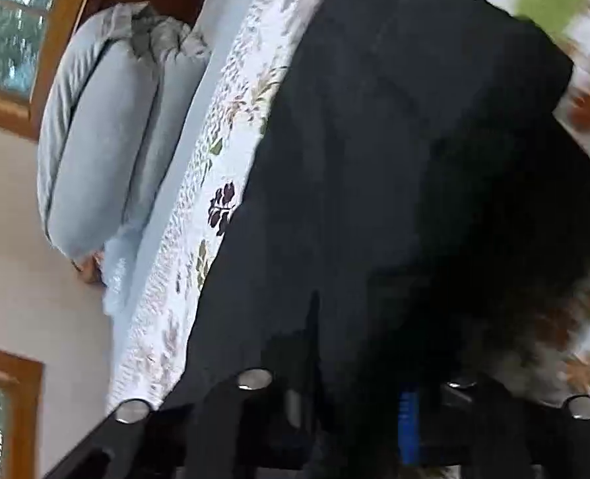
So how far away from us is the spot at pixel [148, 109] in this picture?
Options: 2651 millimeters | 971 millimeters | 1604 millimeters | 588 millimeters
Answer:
971 millimeters
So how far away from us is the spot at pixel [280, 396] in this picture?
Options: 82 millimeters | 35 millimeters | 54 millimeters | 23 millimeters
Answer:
82 millimeters
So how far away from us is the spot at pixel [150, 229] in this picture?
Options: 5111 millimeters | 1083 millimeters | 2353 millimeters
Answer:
1083 millimeters
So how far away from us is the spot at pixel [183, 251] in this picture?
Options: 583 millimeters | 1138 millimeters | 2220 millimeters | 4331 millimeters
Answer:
583 millimeters
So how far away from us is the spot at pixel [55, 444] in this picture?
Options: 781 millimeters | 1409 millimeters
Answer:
1409 millimeters
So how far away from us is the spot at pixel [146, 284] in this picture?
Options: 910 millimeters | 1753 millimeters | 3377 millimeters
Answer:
910 millimeters
